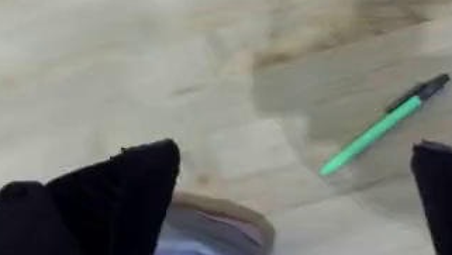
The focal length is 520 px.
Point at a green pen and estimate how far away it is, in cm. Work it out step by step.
Pixel: (411, 102)
Opposite edges: (319, 171), (446, 74)
Apparent size = sqrt((446 - 319)^2 + (171 - 74)^2) = 160 px
Real size ≈ 14.6 cm
Distance from the camera = focal length * real size / apparent size = 520 * 14.6 / 160 = 47.5 cm
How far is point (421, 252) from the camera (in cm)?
49.3
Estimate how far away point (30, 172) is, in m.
0.505
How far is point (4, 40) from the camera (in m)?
0.489
